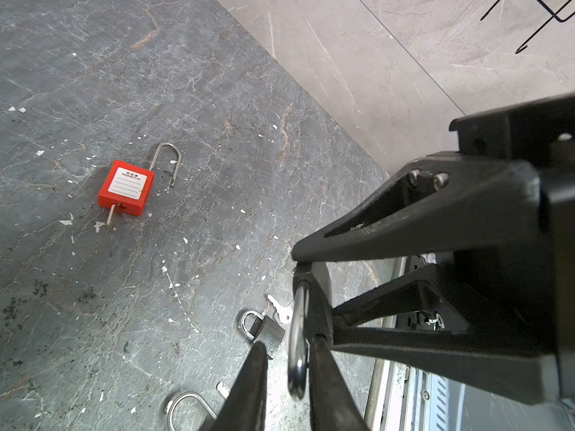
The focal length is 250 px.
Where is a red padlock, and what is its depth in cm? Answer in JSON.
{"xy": [128, 185], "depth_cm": 25.9}
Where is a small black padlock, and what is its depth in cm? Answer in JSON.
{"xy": [268, 332], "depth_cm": 27.2}
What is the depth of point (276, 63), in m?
0.583
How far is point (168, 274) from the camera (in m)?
0.259
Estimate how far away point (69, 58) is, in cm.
31.4
